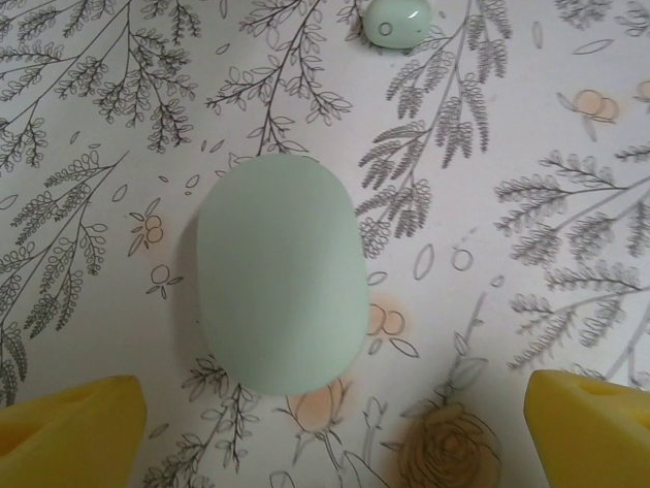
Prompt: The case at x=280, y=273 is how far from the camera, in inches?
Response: The camera is 3.7in from the case at x=280, y=273.

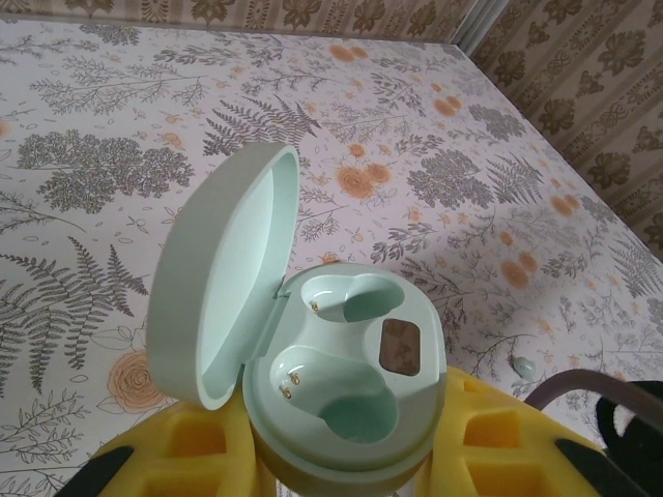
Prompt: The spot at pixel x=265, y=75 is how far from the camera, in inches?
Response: The camera is 19.8in from the spot at pixel x=265, y=75.

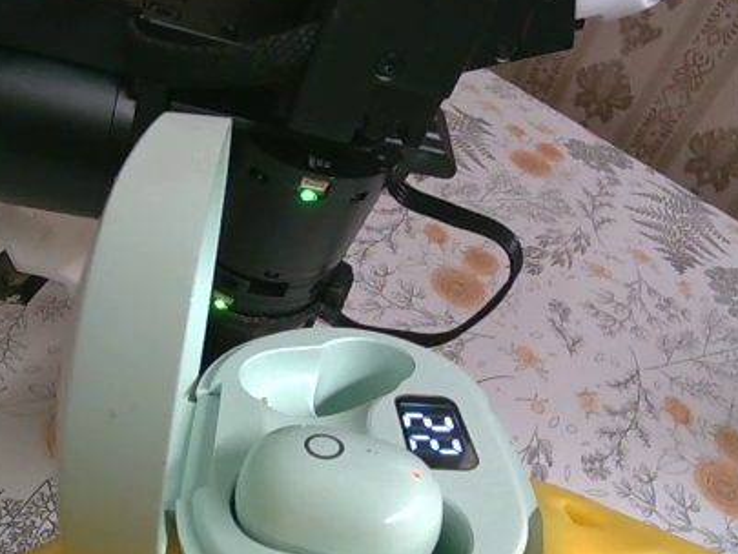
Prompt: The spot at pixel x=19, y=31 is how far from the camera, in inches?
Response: The camera is 6.2in from the spot at pixel x=19, y=31.

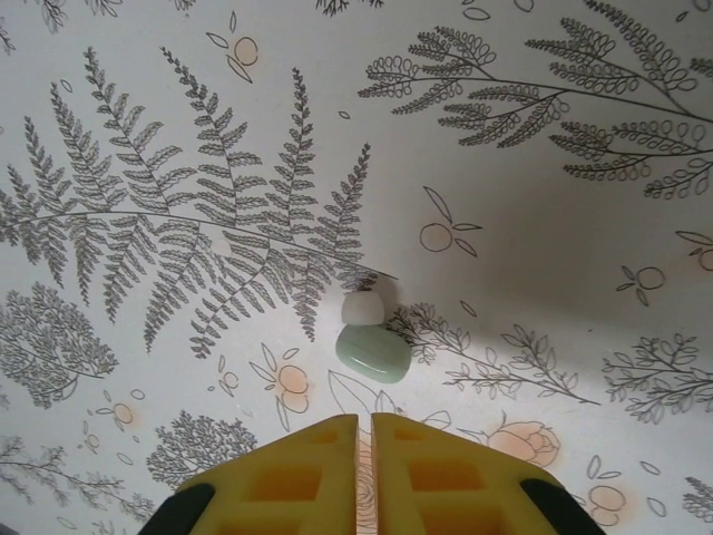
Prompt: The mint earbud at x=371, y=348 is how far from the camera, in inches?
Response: The camera is 4.8in from the mint earbud at x=371, y=348.

